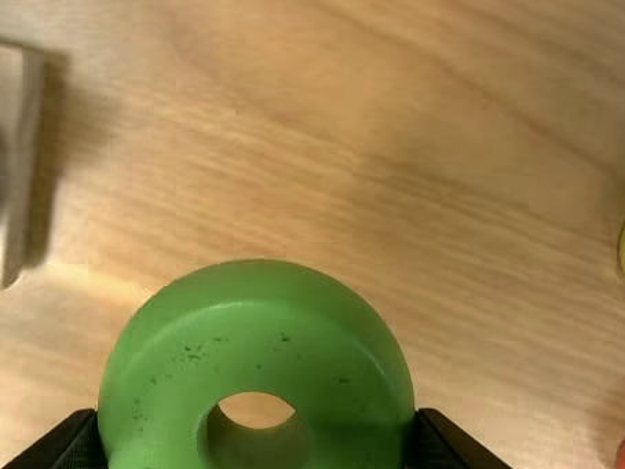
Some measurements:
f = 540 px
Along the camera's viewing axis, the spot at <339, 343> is 7.9 cm out.
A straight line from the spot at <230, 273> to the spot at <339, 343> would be 2.1 cm long.
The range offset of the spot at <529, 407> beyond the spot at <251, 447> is 13.7 cm.
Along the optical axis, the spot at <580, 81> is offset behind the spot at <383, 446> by 10.8 cm.
